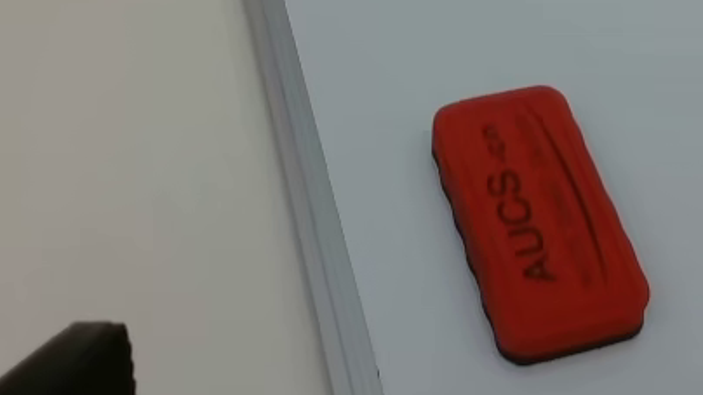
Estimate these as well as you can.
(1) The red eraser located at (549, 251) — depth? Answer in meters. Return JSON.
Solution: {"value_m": 0.390}
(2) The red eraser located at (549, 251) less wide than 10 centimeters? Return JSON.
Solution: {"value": true}
